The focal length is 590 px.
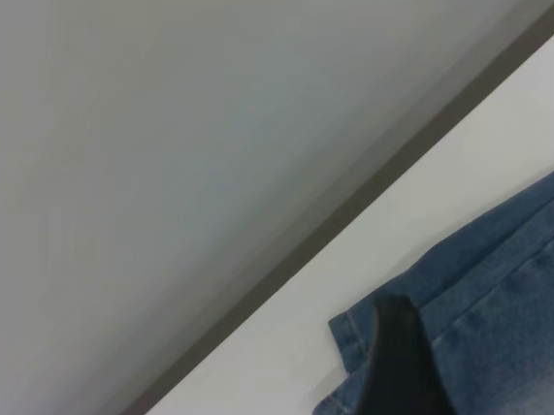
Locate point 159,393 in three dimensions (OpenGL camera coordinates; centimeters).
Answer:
(-9.8, -15.5, -50.3)

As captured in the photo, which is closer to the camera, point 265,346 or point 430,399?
point 430,399

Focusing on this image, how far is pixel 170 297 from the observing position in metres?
0.51

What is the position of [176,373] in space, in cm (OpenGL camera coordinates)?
(-8.5, -14.0, -50.5)

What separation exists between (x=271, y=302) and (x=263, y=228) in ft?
0.24

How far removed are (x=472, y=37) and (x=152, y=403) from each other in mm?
397

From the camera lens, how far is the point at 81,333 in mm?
502

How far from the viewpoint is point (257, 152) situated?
1.554 feet

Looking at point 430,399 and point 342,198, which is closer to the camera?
point 430,399

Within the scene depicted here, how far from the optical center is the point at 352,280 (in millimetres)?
431

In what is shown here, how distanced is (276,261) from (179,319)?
97 millimetres

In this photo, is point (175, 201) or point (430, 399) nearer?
point (430, 399)

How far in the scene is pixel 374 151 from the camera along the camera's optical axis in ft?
1.58

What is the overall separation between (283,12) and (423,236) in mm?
183

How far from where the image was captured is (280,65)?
0.43 metres

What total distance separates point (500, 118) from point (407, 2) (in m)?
0.12

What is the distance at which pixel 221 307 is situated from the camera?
1.663 ft

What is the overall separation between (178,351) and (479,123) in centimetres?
30.7

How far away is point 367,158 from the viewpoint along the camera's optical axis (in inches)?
19.01

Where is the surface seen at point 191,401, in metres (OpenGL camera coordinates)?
(-0.065, -0.149, -0.460)

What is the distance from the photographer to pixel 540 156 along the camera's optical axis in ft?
1.32
